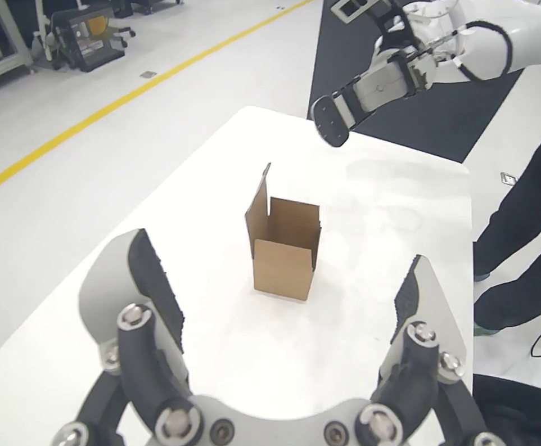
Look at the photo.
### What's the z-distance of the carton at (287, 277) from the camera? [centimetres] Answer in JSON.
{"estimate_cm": 36.2}

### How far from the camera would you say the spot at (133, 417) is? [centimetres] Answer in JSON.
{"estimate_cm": 29.2}

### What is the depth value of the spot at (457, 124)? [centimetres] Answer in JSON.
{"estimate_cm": 106.4}

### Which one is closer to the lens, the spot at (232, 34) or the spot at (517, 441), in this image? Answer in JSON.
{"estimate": "spot at (517, 441)"}

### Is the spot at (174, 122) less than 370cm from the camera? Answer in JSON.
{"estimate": true}

